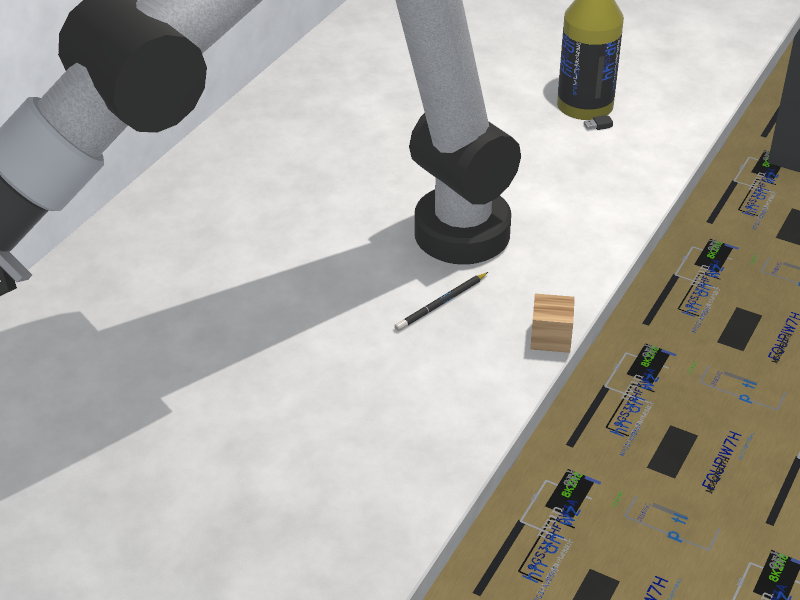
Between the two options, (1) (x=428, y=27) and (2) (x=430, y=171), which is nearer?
(1) (x=428, y=27)

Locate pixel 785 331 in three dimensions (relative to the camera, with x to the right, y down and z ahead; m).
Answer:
(0.724, 0.059, 2.557)

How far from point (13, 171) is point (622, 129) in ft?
2.675

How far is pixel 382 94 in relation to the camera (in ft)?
5.396

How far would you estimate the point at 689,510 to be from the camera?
7.330 feet

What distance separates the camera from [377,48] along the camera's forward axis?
67.89 inches

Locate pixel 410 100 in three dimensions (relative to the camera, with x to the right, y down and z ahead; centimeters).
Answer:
(1.3, -24.0, 163.4)

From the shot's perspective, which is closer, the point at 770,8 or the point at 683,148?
the point at 683,148

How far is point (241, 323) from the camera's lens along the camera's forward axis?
133.8cm

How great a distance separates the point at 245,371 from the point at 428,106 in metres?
0.305

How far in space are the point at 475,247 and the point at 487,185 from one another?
2.78 inches

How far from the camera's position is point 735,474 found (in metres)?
2.292

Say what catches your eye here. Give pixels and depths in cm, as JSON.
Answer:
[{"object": "plug", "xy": [599, 123], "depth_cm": 158.0}, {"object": "pen", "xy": [438, 302], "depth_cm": 134.9}]

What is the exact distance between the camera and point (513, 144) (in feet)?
4.401

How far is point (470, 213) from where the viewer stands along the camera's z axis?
4.536 ft

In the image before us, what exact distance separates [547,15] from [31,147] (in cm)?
96.2

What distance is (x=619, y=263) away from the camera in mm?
1404

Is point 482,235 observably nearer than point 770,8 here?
Yes
